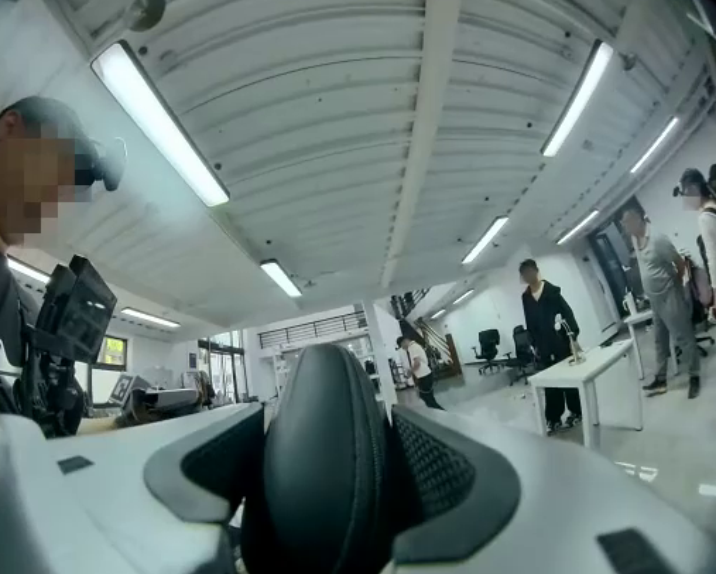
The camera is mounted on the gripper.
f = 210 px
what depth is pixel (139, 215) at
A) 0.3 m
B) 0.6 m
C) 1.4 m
C) 1.4 m
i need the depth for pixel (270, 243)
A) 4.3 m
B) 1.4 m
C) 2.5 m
C) 2.5 m
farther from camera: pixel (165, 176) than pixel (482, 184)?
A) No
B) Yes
A) No
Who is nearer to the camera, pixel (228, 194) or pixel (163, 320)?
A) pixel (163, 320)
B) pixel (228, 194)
B) pixel (228, 194)
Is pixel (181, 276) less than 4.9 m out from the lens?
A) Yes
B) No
A) Yes
